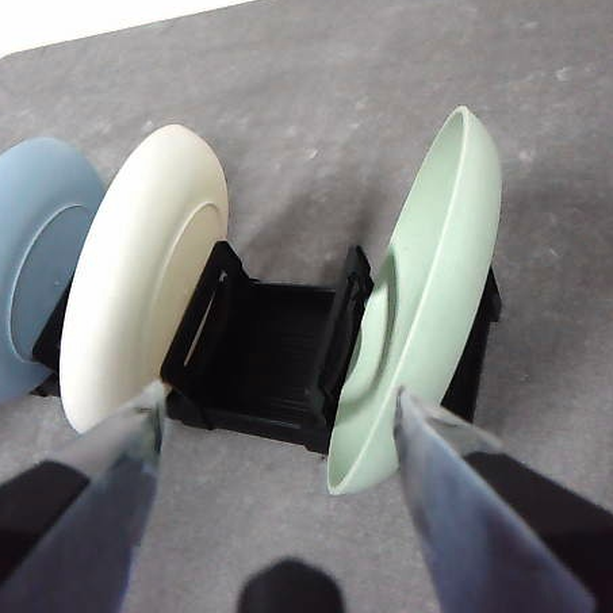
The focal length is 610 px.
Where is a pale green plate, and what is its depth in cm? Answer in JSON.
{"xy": [422, 305], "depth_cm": 21.5}
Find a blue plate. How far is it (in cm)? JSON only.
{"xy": [7, 257], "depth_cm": 38.1}
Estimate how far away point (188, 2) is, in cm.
77.1
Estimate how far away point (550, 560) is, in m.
0.07
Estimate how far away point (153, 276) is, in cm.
31.7
